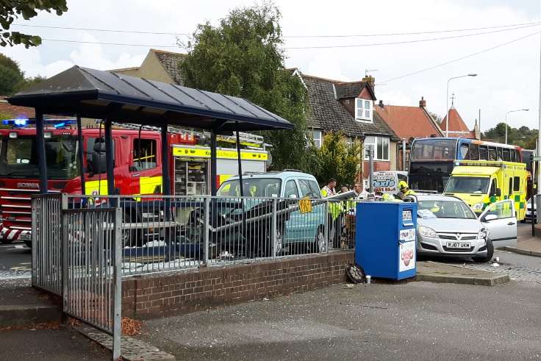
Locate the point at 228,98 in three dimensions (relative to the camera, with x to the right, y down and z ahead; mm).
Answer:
(-697, -1358, 11000)

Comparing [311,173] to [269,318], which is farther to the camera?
[311,173]

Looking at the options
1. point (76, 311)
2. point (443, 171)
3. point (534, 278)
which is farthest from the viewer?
point (443, 171)

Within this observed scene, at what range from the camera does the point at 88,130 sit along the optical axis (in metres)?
14.3

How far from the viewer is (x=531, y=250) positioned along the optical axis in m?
18.7

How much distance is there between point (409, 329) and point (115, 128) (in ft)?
30.7

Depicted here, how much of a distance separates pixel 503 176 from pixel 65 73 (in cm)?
2199

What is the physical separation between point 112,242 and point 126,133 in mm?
8980

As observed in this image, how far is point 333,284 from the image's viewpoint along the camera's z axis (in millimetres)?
11172

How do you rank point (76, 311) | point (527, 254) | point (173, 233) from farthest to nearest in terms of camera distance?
point (527, 254) → point (173, 233) → point (76, 311)

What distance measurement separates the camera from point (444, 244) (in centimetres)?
1486

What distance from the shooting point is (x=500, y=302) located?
1013 cm

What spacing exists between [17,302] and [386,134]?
147 ft

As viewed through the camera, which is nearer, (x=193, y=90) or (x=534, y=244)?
(x=193, y=90)

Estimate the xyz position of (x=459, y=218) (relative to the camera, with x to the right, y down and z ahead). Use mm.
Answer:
(4605, 930, 16219)

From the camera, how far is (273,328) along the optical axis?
7832 mm

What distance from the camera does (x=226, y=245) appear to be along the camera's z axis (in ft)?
30.3

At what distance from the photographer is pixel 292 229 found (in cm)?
1058

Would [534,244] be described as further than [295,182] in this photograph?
Yes

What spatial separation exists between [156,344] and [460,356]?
123 inches

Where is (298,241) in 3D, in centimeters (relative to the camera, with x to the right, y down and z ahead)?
(46, 99, 1079)

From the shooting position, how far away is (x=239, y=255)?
31.1 feet

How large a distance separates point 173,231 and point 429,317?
3522 mm
